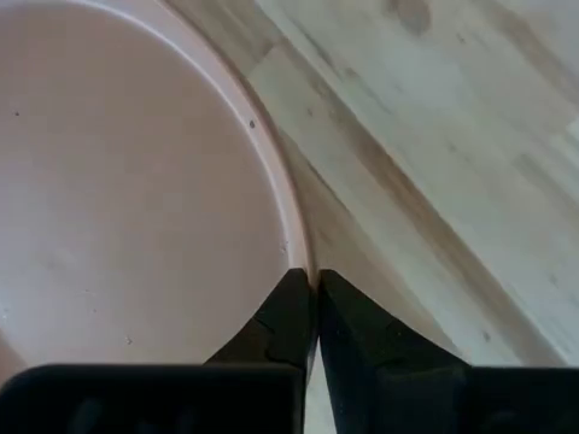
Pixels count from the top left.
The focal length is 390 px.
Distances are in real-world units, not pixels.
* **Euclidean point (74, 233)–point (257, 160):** 7.8 centimeters.
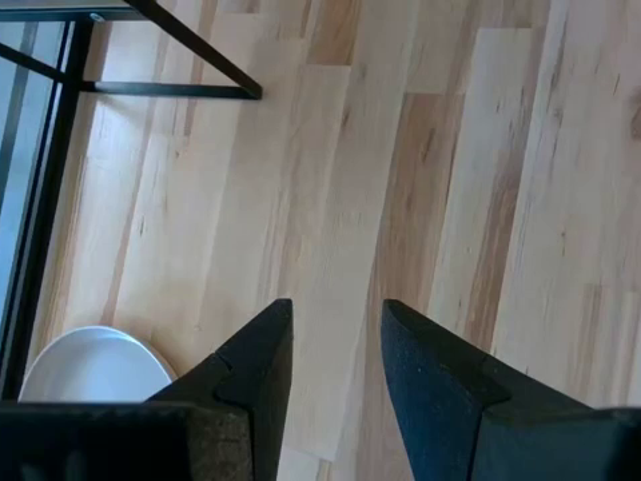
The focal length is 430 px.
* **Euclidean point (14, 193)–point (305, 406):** 175.8 centimeters.
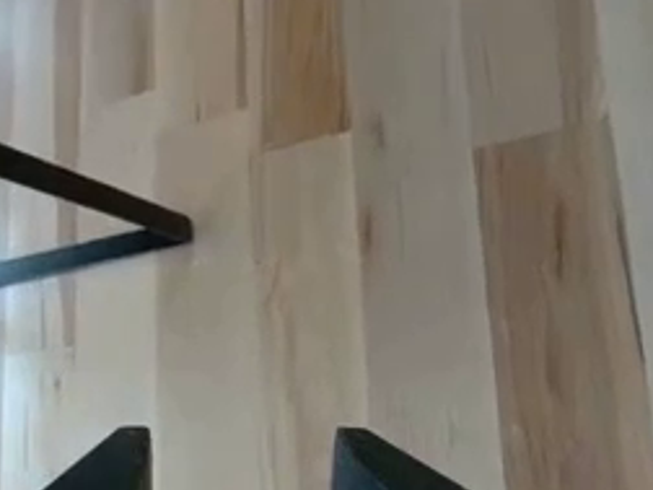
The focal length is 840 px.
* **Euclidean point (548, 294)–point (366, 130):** 9.2 centimeters.
